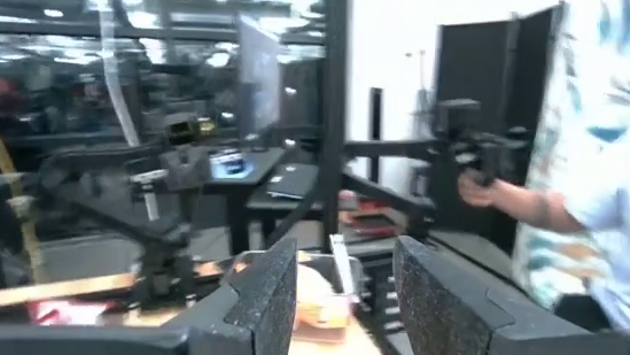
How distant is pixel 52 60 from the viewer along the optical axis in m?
3.059

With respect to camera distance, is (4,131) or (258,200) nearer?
(258,200)

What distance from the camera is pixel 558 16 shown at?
2.493 m

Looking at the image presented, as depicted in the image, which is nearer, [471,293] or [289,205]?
[471,293]

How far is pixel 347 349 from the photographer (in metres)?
0.640

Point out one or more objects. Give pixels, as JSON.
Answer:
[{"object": "pale patterned shirt", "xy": [617, 171]}]

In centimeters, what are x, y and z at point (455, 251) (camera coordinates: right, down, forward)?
(129.8, 68.4, 344.8)

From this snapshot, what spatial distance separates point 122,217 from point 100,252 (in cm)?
270.3

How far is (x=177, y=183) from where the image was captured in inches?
22.26

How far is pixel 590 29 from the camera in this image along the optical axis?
7.407 feet

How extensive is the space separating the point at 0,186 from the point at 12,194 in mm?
186

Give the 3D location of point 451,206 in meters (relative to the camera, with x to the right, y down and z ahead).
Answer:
(1.368, 0.290, 3.740)

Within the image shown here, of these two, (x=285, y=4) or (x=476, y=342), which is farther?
(x=285, y=4)

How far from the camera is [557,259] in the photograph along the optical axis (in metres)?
2.431

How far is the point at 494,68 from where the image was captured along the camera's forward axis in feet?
10.167

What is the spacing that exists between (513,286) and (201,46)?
3.440m

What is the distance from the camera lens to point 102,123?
10.622 feet

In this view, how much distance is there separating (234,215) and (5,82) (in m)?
2.979
